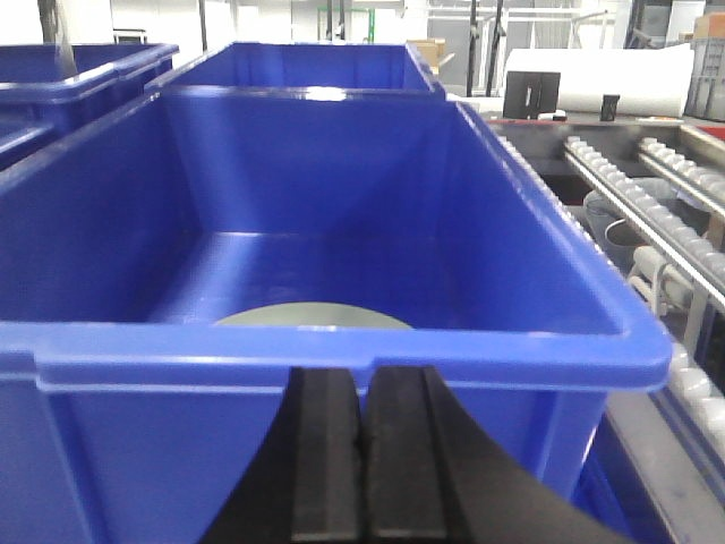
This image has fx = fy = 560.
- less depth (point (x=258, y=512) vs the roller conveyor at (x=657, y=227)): point (x=258, y=512)
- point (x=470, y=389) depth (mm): 209
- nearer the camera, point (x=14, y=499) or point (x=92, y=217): point (x=14, y=499)
